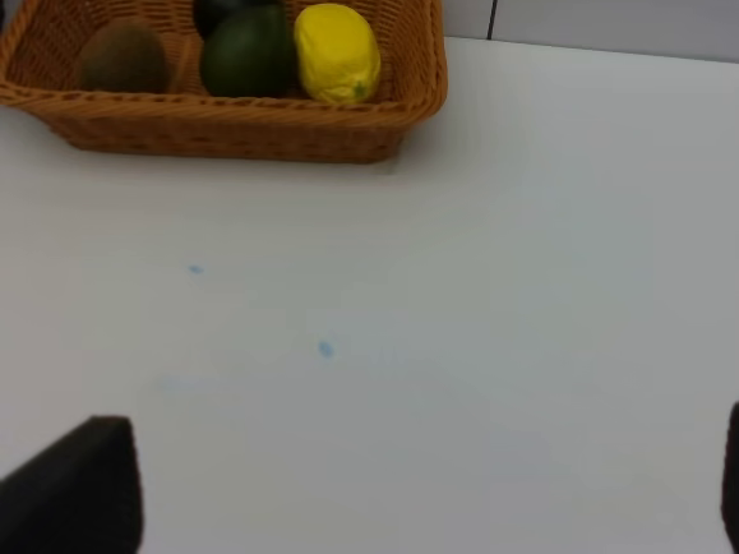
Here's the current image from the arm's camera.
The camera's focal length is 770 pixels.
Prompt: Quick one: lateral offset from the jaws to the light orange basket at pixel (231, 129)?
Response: left by 12.0 centimeters

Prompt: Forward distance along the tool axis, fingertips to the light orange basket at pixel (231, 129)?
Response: 41.0 centimeters

